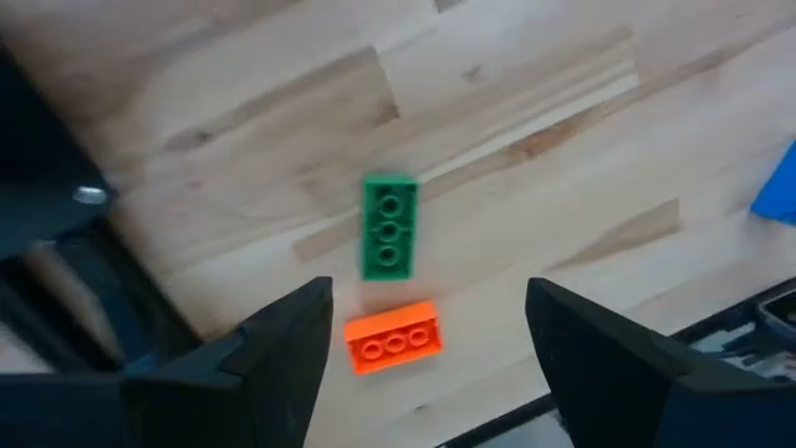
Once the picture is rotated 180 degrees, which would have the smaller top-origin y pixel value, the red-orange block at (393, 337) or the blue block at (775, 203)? The red-orange block
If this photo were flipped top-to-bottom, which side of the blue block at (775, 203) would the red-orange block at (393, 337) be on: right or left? Left
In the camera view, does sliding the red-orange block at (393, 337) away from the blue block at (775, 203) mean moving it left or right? Left
